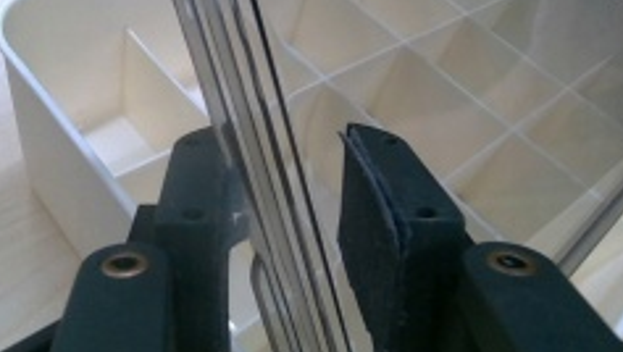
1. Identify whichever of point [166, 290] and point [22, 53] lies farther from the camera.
point [22, 53]
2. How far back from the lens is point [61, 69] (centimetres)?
roughly 21.0 centimetres
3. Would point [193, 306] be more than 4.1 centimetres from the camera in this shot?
yes
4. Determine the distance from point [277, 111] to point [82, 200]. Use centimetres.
roughly 11.5 centimetres
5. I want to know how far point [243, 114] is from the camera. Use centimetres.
roughly 7.9 centimetres
